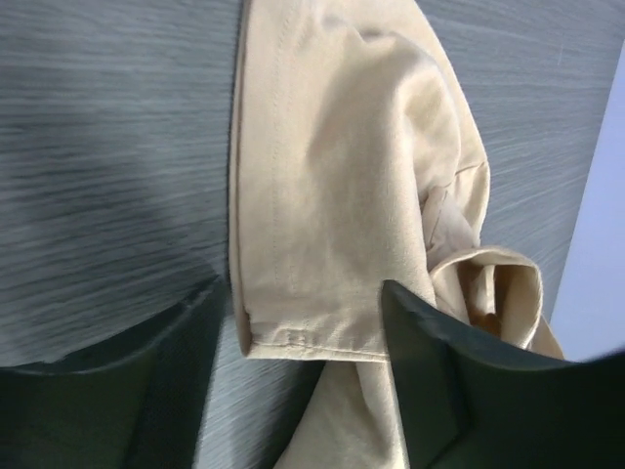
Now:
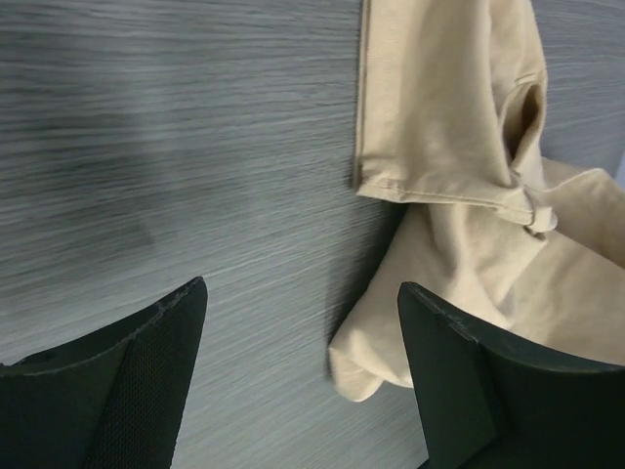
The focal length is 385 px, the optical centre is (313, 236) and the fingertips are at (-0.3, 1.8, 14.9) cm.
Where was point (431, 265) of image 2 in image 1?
[360, 435]
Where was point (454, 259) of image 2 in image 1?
[388, 432]
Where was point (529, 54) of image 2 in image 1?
[467, 146]
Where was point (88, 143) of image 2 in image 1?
out of view
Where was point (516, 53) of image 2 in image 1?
[451, 149]
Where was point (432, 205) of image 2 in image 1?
[352, 361]
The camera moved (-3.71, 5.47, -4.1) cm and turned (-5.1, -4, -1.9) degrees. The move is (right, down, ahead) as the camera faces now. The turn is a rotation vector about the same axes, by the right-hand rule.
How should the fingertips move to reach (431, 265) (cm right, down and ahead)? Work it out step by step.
In image 1: (360, 435)
Lens distortion: small
With the camera's turn undone = (360, 435) rotated by (5.1, 4, 1.9) degrees = (379, 397)
Disparity in y = 397 − 265 = 132 px
Pixels from centre = 397 − 236 = 161 px
Depth = (focal length × move down − pixels from centre × move ahead) ÷ disparity = (385 × 5.47 − 161 × (-4.1)) ÷ 132 = (2105.95 − (-660.1)) ÷ 132 = 2766.05 ÷ 132 = 21.0 cm
Right of the camera = (x − centre x) × depth ÷ focal length = (431 − 313) × 21.0 ÷ 385 = 6.4 cm
Down from the camera = (y − centre y) × depth ÷ focal length = (265 − 236) × 21.0 ÷ 385 = 1.6 cm
Offset = (right, down, depth) − fingertips = (6.4, 1.6, 21.0) − (-0.3, 1.8, 14.9) = (6.7, -0.2, 6.1) cm
Between the fingers? no
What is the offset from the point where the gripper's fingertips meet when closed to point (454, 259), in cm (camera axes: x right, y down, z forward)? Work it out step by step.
In image 1: (388, 432)
Lens distortion: small
With the camera's turn undone = (388, 432) rotated by (5.1, 4, 1.9) degrees = (407, 396)
Disparity in y = 396 − 259 = 137 px
Pixels from centre = 396 − 236 = 160 px
Depth = (focal length × move down − pixels from centre × move ahead) ÷ disparity = (385 × 5.47 − 160 × (-4.1)) ÷ 137 = (2105.95 − (-656)) ÷ 137 = 2761.95 ÷ 137 = 20.2 cm
Right of the camera = (x − centre x) × depth ÷ focal length = (454 − 313) × 20.2 ÷ 385 = 7.4 cm
Down from the camera = (y − centre y) × depth ÷ focal length = (259 − 236) × 20.2 ÷ 385 = 1.2 cm
Offset = (right, down, depth) − fingertips = (7.4, 1.2, 20.2) − (-0.3, 1.8, 14.9) = (7.7, -0.6, 5.3) cm
Between the fingers? no
